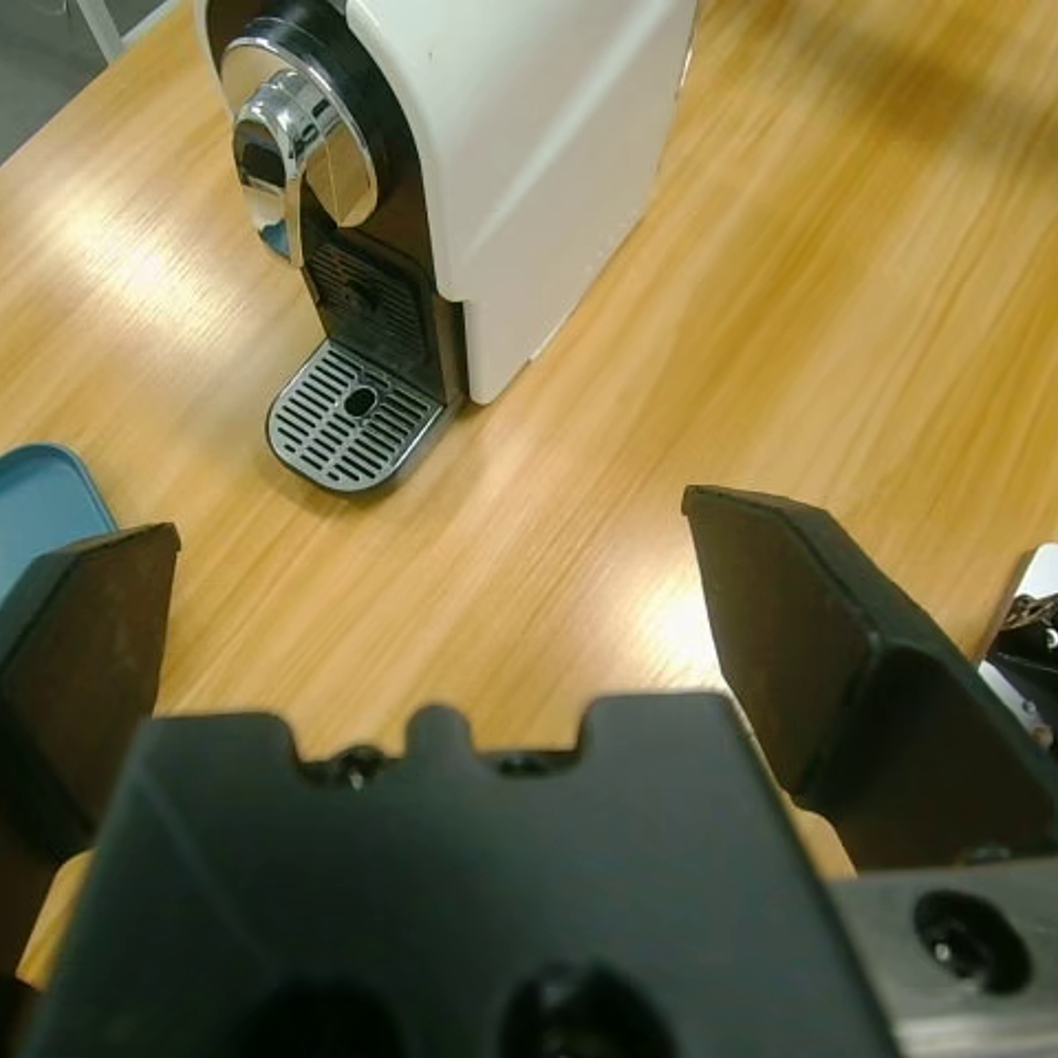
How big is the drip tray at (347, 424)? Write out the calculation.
Real size ≈ 7.5 cm
Opposite edges: (313, 481), (382, 369)
Size in pixels = √((382 − 313)² + (481 − 369)²) = 132 px
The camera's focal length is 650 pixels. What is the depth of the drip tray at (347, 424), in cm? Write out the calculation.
Depth = focal length × real size ÷ size in pixels = 650 × 7.5 ÷ 132 = 36.9 cm
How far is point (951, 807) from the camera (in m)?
0.07
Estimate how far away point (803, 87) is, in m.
0.43
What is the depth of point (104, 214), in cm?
45.2
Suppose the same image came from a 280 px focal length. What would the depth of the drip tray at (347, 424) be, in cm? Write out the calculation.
Depth = focal length × real size ÷ size in pixels = 280 × 7.5 ÷ 132 = 15.9 cm
